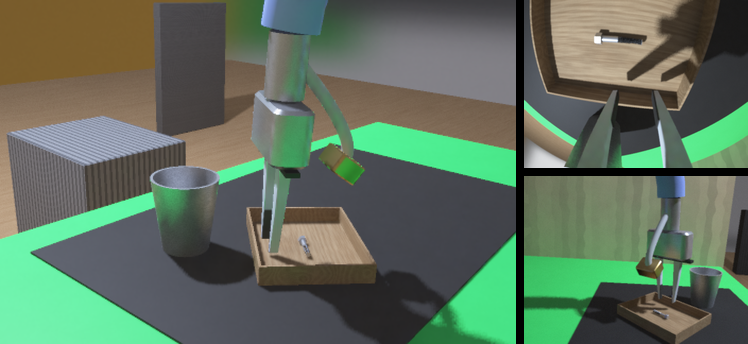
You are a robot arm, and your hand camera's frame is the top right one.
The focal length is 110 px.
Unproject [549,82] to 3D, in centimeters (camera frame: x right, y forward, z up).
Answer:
(-10.6, 11.1, 0.2)

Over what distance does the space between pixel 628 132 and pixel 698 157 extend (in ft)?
1.11

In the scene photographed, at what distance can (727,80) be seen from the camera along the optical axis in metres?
0.12

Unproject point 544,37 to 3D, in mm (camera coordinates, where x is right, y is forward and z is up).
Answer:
(-99, 88, 50)

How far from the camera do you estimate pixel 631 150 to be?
9.35 inches

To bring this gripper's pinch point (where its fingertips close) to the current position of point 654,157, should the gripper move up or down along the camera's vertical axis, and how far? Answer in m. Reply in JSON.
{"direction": "down", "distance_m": 0.204}

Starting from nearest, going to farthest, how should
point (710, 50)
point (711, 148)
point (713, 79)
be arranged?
point (710, 50)
point (713, 79)
point (711, 148)

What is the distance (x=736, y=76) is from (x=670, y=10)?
132mm

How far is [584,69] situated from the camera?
0.11 m

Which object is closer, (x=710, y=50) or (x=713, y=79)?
(x=710, y=50)

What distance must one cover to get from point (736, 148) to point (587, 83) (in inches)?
21.19

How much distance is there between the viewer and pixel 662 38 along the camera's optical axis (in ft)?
0.31

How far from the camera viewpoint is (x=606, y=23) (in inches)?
3.45

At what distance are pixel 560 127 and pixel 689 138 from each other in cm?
28.4

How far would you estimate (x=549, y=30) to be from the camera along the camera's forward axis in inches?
3.40

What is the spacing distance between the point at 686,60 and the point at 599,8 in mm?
97

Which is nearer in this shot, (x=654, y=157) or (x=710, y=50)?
(x=710, y=50)

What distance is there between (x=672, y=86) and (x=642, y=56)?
50mm

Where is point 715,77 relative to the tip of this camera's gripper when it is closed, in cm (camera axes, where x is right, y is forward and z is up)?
(10.1, 1.1, 1.8)

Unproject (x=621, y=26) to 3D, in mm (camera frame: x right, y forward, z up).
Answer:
(-13, 89, 50)

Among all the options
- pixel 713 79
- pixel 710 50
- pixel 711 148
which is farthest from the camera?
pixel 711 148

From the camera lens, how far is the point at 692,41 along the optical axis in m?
0.10

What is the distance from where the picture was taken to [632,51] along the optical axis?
0.339 ft

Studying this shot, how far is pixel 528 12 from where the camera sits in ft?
0.23

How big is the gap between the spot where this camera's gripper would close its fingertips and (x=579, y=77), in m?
0.07

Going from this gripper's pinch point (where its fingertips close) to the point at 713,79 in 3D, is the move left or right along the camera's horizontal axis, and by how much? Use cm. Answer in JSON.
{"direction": "right", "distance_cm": 10.0}
